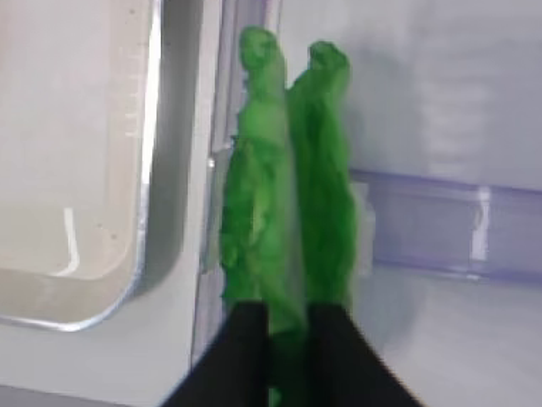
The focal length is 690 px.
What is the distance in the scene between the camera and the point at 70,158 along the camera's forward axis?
254mm

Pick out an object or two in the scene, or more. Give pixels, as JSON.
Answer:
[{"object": "green frilly lettuce", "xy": [288, 187]}, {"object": "clear plastic holder", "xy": [525, 238]}]

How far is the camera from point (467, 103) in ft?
0.77

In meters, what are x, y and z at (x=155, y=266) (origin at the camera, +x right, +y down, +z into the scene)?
(-0.043, 0.023, 0.258)

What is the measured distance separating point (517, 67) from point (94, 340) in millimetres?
181

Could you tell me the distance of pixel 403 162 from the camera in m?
0.24

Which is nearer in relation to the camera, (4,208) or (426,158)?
(426,158)

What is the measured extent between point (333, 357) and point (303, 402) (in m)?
0.02

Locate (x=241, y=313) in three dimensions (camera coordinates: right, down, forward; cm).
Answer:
(-0.5, 1.8, 11.3)

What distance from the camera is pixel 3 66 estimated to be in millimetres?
250

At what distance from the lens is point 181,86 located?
246mm

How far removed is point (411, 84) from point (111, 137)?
0.11 metres

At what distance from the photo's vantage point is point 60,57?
247 millimetres

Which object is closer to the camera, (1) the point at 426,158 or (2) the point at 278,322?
(2) the point at 278,322

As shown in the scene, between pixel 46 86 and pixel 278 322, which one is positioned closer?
pixel 278 322

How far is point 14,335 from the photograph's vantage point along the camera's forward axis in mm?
269

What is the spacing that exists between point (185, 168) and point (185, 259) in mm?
34

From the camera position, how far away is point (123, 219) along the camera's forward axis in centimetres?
25.6
